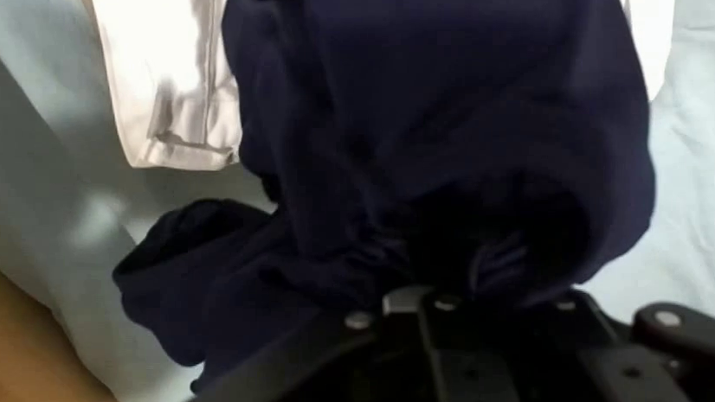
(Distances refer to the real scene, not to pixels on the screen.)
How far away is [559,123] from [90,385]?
0.464 meters

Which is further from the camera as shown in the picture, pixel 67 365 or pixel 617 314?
pixel 617 314

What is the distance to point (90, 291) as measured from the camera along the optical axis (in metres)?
0.469

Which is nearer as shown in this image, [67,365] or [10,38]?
[10,38]

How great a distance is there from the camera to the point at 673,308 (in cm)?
12.3

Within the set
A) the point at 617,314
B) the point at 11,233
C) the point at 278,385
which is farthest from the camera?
the point at 617,314

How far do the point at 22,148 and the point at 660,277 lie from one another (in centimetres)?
54.2

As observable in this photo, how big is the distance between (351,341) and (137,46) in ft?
1.014

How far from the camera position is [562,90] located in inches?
4.63

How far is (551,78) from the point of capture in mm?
118

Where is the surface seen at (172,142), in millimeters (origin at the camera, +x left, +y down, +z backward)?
(112, -36, -386)

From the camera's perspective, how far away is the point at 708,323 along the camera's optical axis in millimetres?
120

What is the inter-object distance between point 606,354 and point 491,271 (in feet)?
0.099

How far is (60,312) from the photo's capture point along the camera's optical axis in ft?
1.548

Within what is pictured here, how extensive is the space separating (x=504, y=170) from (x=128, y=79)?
314mm

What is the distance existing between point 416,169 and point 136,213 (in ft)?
1.209

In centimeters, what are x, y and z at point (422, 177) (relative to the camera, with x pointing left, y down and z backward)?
(-1.3, -0.5, -12.6)

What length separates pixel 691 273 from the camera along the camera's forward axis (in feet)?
1.963

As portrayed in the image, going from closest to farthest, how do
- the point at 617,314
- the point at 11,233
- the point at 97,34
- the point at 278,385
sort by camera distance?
1. the point at 278,385
2. the point at 97,34
3. the point at 11,233
4. the point at 617,314

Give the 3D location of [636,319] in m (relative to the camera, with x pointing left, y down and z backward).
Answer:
(-0.054, 0.023, -0.123)

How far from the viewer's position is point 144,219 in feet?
1.499

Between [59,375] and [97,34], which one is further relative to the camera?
[59,375]

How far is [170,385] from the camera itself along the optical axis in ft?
1.712
